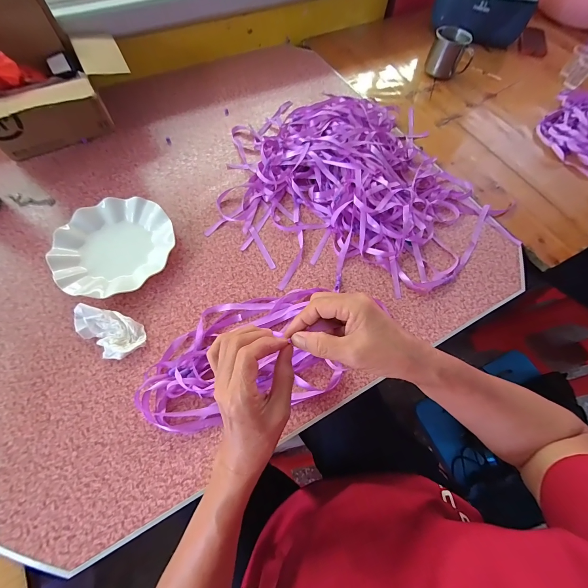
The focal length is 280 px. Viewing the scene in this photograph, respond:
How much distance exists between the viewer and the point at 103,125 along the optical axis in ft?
1.849

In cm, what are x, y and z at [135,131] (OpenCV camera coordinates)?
(-32.9, -33.6, 58.9)

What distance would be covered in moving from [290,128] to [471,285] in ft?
1.510

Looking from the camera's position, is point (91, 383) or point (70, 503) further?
point (91, 383)

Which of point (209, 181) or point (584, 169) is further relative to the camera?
point (584, 169)

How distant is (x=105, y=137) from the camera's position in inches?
22.64

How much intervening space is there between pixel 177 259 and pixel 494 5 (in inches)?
40.64

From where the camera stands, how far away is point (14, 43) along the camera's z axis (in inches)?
19.82

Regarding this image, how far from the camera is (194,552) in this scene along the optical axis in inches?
10.56

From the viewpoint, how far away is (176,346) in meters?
0.407

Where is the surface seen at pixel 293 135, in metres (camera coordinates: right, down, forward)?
(0.000, -0.321, 0.573)

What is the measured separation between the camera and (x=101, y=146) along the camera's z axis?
567 mm

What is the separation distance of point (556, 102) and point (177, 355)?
104.3 centimetres

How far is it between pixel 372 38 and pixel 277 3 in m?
0.298

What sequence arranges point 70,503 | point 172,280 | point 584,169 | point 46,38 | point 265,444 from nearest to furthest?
point 265,444
point 70,503
point 172,280
point 46,38
point 584,169

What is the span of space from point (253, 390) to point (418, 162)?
1.825 ft

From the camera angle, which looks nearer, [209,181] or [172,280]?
[172,280]

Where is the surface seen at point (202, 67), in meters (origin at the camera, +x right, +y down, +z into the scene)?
(-0.219, -0.539, 0.677)

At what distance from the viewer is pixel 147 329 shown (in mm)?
417

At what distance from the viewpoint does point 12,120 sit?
0.488 metres

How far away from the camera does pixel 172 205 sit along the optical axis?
513 millimetres

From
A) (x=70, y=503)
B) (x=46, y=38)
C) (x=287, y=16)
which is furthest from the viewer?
(x=287, y=16)

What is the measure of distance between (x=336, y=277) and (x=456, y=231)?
0.248 metres
